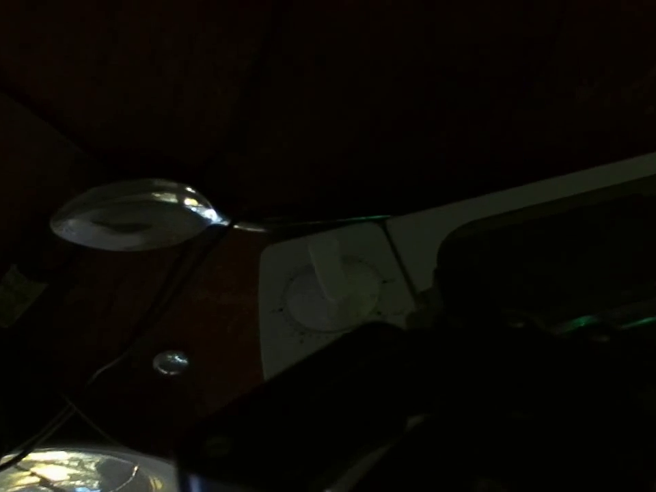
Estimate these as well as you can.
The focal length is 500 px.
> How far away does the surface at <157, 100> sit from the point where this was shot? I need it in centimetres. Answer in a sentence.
The camera sees the surface at <157, 100> at a depth of 21.2 cm.
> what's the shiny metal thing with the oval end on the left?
It's a metal spoon.
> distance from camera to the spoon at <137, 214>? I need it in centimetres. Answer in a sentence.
From the look of it, the spoon at <137, 214> is 21.9 cm from the camera.
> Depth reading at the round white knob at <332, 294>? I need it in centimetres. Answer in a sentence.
The z-distance from the camera to the round white knob at <332, 294> is 19.8 cm.
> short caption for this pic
Spoon beside a white appliance in dim light
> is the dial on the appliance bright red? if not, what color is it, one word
White
